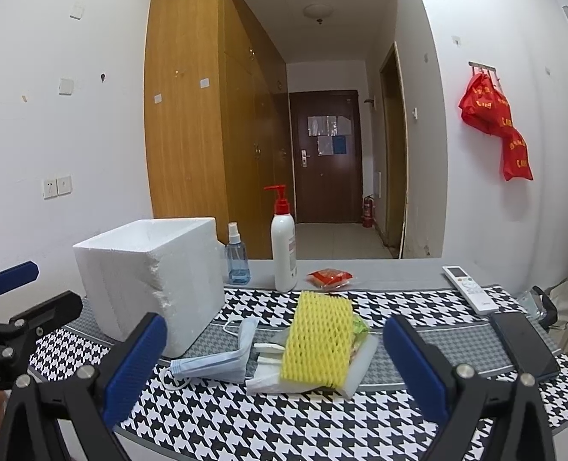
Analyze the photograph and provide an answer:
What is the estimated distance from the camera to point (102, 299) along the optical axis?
305mm

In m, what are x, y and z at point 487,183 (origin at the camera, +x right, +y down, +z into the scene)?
(1.118, -0.270, 1.108)

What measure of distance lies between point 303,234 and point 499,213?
8.478ft

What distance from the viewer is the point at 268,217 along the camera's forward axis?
253.4 cm

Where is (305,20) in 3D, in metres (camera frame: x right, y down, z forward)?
(0.254, -2.223, 2.118)

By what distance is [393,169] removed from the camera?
101.40 inches

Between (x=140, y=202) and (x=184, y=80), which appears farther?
(x=140, y=202)

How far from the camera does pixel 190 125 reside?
145.7 cm

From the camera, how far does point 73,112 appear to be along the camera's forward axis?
3.000 feet

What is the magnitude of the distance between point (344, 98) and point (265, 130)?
180.5 cm

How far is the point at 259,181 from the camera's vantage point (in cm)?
221.1

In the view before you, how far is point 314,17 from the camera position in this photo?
2.04 m

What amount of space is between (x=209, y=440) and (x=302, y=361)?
0.13m

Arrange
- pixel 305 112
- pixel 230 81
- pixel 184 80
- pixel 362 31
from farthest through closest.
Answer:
pixel 305 112 > pixel 362 31 > pixel 230 81 > pixel 184 80

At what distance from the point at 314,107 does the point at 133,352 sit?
4.00 m

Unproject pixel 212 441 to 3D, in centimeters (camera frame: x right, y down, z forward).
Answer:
(-6.7, 20.3, 18.6)

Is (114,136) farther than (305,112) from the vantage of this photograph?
No

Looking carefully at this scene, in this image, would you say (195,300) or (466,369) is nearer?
(466,369)

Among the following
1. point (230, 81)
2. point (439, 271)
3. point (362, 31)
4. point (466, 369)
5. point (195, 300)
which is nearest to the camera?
point (466, 369)

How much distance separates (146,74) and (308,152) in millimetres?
2704

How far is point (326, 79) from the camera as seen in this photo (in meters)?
3.43

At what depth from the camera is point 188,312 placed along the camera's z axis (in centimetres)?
33.4

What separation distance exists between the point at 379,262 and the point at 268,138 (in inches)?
86.01
